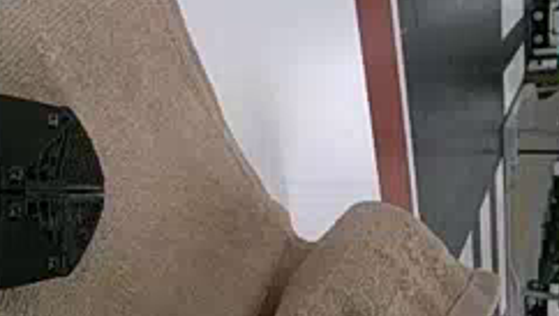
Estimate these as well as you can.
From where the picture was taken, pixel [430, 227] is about 382 cm away.
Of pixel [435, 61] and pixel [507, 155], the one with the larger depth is pixel [507, 155].
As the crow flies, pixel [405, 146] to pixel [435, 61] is 90 cm.
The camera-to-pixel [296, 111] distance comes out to 38 cm.
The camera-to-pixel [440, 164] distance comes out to 399 cm.
